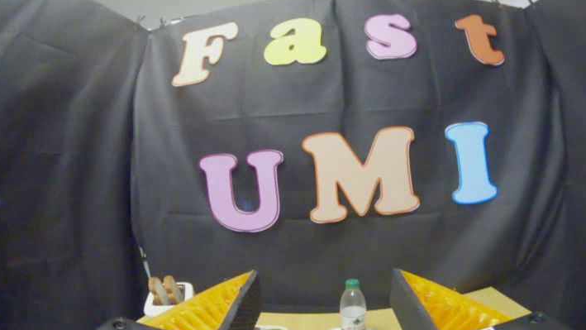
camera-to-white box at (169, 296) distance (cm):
54.5
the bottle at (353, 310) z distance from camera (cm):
51.7
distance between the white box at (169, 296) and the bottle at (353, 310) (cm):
44.5
